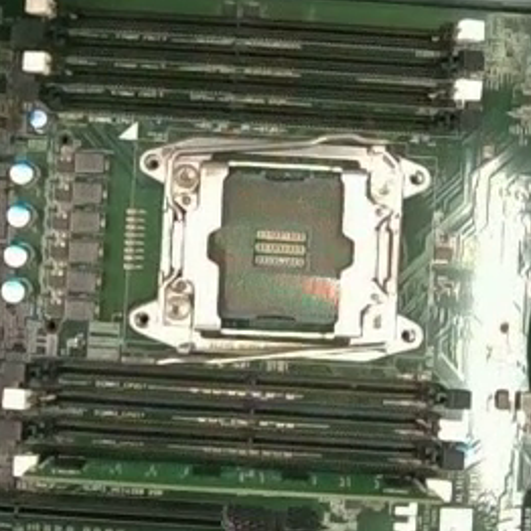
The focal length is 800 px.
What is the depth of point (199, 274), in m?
0.280
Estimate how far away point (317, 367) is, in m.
0.282
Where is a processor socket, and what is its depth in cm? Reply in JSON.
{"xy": [280, 230], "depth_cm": 28.3}
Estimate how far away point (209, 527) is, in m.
0.280
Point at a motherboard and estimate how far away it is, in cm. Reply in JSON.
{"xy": [199, 250], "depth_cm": 28.0}
